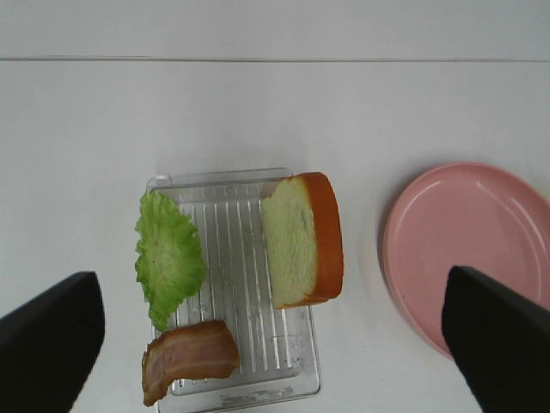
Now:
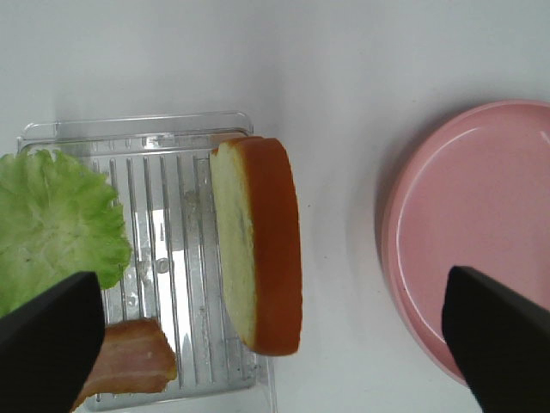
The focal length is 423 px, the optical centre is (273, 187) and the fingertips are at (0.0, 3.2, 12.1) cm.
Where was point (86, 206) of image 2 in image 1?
[178, 236]
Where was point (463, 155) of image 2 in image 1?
[433, 200]
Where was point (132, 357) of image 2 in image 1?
[207, 349]
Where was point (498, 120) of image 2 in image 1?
[452, 175]
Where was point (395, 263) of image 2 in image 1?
[396, 276]
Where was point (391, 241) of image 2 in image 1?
[391, 260]
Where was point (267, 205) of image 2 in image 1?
[320, 200]
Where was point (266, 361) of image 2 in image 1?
[308, 351]
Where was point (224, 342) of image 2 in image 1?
[274, 339]
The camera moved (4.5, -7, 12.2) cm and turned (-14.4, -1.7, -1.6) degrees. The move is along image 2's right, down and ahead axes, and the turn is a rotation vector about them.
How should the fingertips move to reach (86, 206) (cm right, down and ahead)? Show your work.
In image 1: (178, 236)
Lens distortion: small
With the camera's turn undone = (178, 236) rotated by (14.4, 1.7, 1.6) degrees = (191, 127)
Disparity in x = 191 - 86 = 105 px
Pixels from centre = 191 - 273 = -82 px
Depth = (focal length * move right - pixels from centre * move ahead) / disparity = (423 * 4.5 - (-82) * 12.2) / 105 = (1903.5 - (-1000.4)) / 105 = 2903.9 / 105 = 27.7 cm
Right of the camera = (x - centre x) * depth / focal length = (86 - 273) * 27.7 / 423 = -12.2 cm
Down from the camera = (y - centre y) * depth / focal length = (206 - 187) * 27.7 / 423 = 1.2 cm
Offset = (right, down, depth) - fingertips = (-12.2, 1.2, 27.7) - (0.0, 3.2, 12.1) = (-12.2, -2.0, 15.6) cm
Between the fingers? no
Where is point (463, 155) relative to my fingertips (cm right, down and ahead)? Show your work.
In image 1: (433, 200)
Lens distortion: small
With the camera's turn undone = (433, 200) rotated by (14.4, 1.7, 1.6) degrees = (453, 97)
Disparity in y = 97 - 155 = -58 px
Pixels from centre = 97 - 187 = -90 px
Depth = (focal length * move down - pixels from centre * move ahead) / disparity = (423 * (-7) - (-90) * 12.2) / (-58) = (-2961 - (-1098)) / (-58) = -1863 / (-58) = 32.1 cm
Right of the camera = (x - centre x) * depth / focal length = (463 - 273) * 32.1 / 423 = 14.4 cm
Down from the camera = (y - centre y) * depth / focal length = (155 - 187) * 32.1 / 423 = -2.4 cm
Offset = (right, down, depth) - fingertips = (14.4, -2.4, 32.1) - (0.0, 3.2, 12.1) = (14.4, -5.6, 20.0) cm
Between the fingers? no
